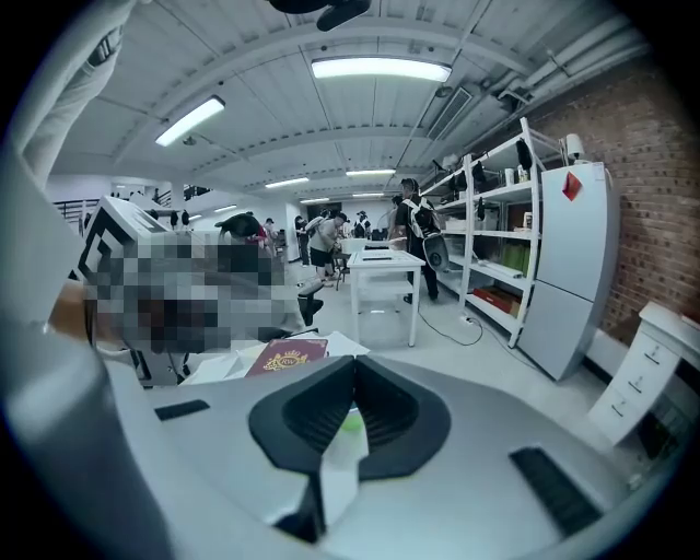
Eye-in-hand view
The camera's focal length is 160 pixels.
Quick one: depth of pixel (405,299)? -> 2429 mm
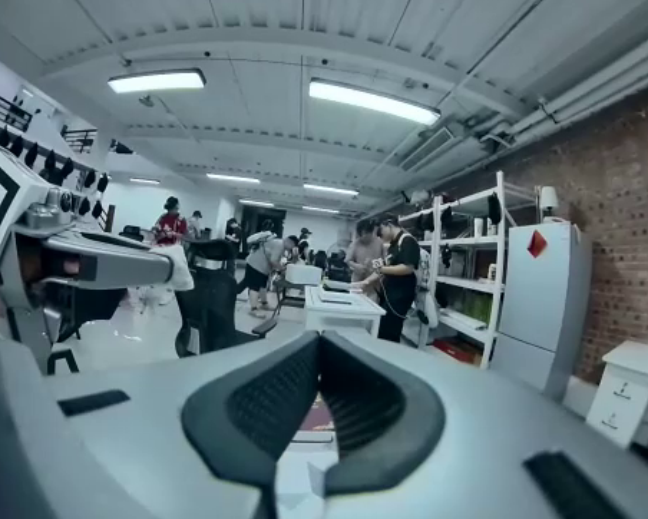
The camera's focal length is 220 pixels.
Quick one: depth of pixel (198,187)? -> 4326 mm
